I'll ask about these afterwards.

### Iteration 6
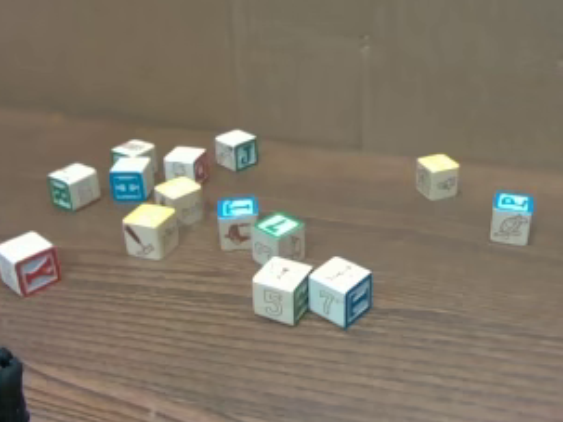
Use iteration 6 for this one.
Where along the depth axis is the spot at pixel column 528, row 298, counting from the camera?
0.415 meters

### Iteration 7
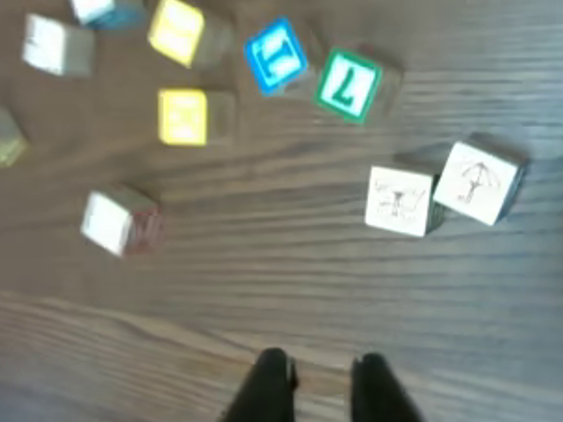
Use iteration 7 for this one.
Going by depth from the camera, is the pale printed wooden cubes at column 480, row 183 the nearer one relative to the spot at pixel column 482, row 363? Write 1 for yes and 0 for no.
1
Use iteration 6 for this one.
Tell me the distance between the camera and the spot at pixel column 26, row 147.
0.697 meters

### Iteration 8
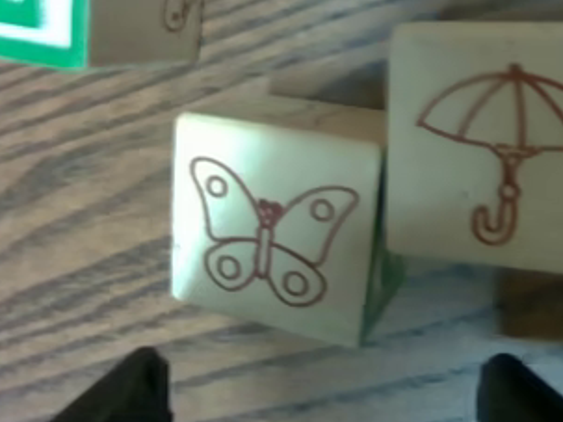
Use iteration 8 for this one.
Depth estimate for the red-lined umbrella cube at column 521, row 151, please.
0.069 meters

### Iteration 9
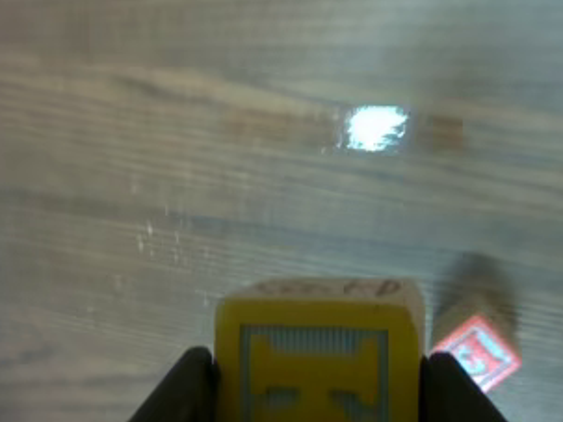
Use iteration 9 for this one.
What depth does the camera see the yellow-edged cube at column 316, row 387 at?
0.088 meters
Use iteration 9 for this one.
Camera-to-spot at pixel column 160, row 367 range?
0.348 meters
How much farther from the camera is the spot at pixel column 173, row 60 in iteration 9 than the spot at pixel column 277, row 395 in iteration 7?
0.221 meters
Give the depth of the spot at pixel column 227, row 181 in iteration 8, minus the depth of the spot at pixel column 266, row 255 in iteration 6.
-0.372 meters
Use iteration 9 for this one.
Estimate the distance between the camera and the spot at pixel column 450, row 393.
0.078 meters
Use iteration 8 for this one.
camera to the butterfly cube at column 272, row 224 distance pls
0.085 meters
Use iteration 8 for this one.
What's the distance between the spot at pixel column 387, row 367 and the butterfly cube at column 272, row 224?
0.048 meters
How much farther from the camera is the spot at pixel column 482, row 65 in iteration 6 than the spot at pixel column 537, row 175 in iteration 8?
0.496 meters
